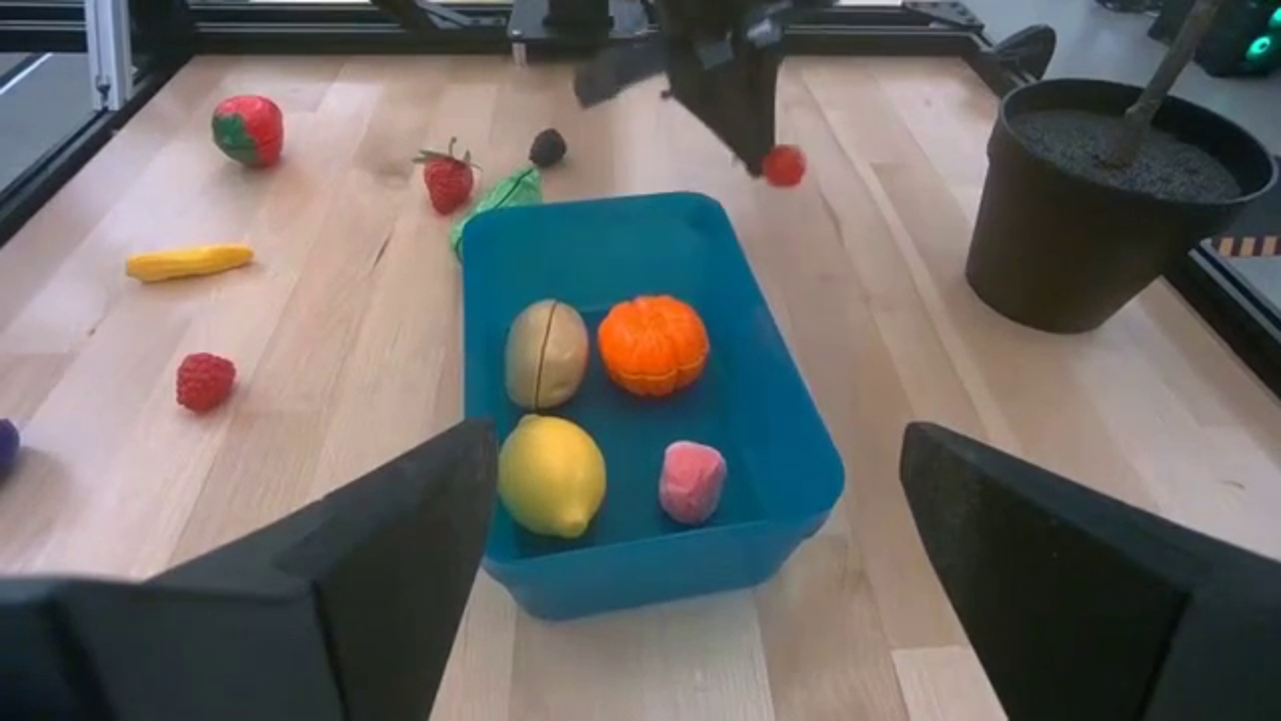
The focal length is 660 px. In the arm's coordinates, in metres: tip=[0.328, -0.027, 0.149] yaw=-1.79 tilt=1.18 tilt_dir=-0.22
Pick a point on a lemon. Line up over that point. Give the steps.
Lemon: at (551, 475)
Going straight down, the gripper lands: below the picture
Offset right in the picture ≈ -0.041 m
Offset up in the picture ≈ 0.084 m
Picture right, in the arm's axes = (cos(yaw), sin(yaw)) = (cos(-1.79), sin(-1.79)) = (-0.217, -0.976)
Picture up, in the arm's axes = (-sin(yaw), cos(yaw)) = (0.976, -0.217)
Move = offset right × picture right + offset up × picture up = -0.041 × (-0.217, -0.976) + 0.084 × (0.976, -0.217) = (0.091, 0.022) m
Goal = tip + move = (0.328, -0.027) + (0.091, 0.022) = (0.419, -0.005) m
Distance to move = √(0.091² + 0.022²) = 0.094 m
Already lined up (within 0.02 m)? 0.094 ≥ 0.02, so no
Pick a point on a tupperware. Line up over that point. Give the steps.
Tupperware: at (791, 431)
Going straight down, the gripper lands: below the picture
Offset right in the picture ≈ 0.052 m
Offset up in the picture ≈ 0.104 m
Picture right, in the arm's axes = (cos(yaw), sin(yaw)) = (cos(-1.79), sin(-1.79)) = (-0.217, -0.976)
Picture up, in the arm's axes = (-sin(yaw), cos(yaw)) = (0.976, -0.217)
Move = offset right × picture right + offset up × picture up = 0.052 × (-0.217, -0.976) + 0.104 × (0.976, -0.217) = (0.090, -0.073) m
Goal = tip + move = (0.328, -0.027) + (0.090, -0.073) = (0.418, -0.100) m
Distance to move = √(0.090² + (-0.073)²) = 0.116 m
Already lined up (within 0.02 m)? 0.116 ≥ 0.02, so no
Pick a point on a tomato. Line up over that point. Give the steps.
Tomato: at (783, 165)
Going straight down, the gripper lands: below the picture
Offset right in the picture ≈ 0.084 m
Offset up in the picture ≈ 0.328 m
Picture right, in the arm's axes = (cos(yaw), sin(yaw)) = (cos(-1.79), sin(-1.79)) = (-0.217, -0.976)
Picture up, in the arm's axes = (-sin(yaw), cos(yaw)) = (0.976, -0.217)
Move = offset right × picture right + offset up × picture up = 0.084 × (-0.217, -0.976) + 0.328 × (0.976, -0.217) = (0.302, -0.153) m
Goal = tip + move = (0.328, -0.027) + (0.302, -0.153) = (0.630, -0.180) m
Distance to move = √(0.302² + (-0.153)²) = 0.339 m
Already lined up (within 0.02 m)? 0.339 ≥ 0.02, so no
